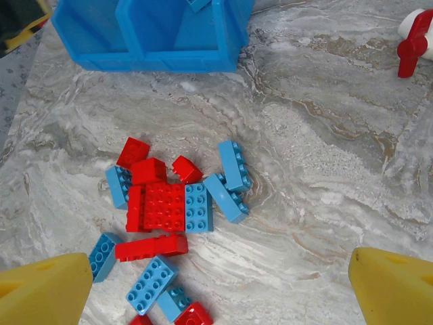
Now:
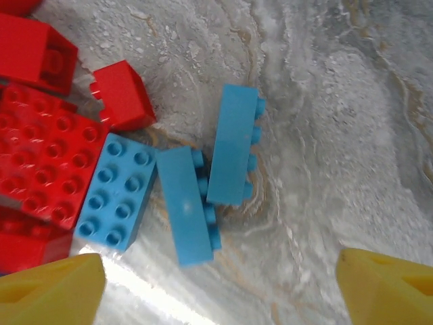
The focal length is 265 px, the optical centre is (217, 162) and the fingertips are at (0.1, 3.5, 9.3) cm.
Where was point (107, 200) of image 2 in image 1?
[193, 211]
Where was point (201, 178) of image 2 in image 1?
[224, 183]
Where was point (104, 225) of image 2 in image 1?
[195, 222]
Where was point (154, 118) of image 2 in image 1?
[202, 173]
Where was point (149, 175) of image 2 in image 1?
[205, 193]
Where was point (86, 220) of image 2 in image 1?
[187, 222]
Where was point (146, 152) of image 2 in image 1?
[200, 184]
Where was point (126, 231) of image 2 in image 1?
[205, 221]
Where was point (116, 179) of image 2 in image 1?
[193, 201]
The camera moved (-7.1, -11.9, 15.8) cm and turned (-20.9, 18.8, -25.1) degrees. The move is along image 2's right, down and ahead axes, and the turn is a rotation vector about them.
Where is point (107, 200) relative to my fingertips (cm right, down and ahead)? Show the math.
In image 1: (193, 211)
Lens distortion: small
With the camera's turn undone = (193, 211) rotated by (20.9, -18.8, 25.1) degrees = (102, 78)
Parallax in y = 78 - 200 = -122 px
Pixels from centre = 78 - 162 = -84 px
Depth = (focal length * move down - pixels from centre * move ahead) / parallax = (265 * (-11.9) - (-84) * 15.8) / (-122) = (-3153.5 - (-1327.2)) / (-122) = -1826.3 / (-122) = 15.0 cm
Right of the camera = (x - centre x) * depth / focal length = (107 - 217) * 15.0 / 265 = -6.2 cm
Down from the camera = (y - centre y) * depth / focal length = (200 - 162) * 15.0 / 265 = 2.2 cm
Offset = (right, down, depth) - fingertips = (-6.2, 2.2, 15.0) - (0.1, 3.5, 9.3) = (-6.3, -1.3, 5.7) cm
If I closed now, would that point be between the fingertips? no
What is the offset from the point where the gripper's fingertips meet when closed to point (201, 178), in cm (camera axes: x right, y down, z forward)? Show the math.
In image 1: (224, 183)
Lens distortion: small
With the camera's turn undone = (224, 183) rotated by (20.9, -18.8, 25.1) degrees = (147, 66)
Parallax in y = 66 - 178 = -112 px
Pixels from centre = 66 - 162 = -96 px
Depth = (focal length * move down - pixels from centre * move ahead) / parallax = (265 * (-11.9) - (-96) * 15.8) / (-112) = (-3153.5 - (-1516.8)) / (-112) = -1636.7 / (-112) = 14.6 cm
Right of the camera = (x - centre x) * depth / focal length = (201 - 217) * 14.6 / 265 = -0.9 cm
Down from the camera = (y - centre y) * depth / focal length = (178 - 162) * 14.6 / 265 = 0.9 cm
Offset = (right, down, depth) - fingertips = (-0.9, 0.9, 14.6) - (0.1, 3.5, 9.3) = (-1.0, -2.6, 5.3) cm
If I closed now, would that point be between the fingertips? no
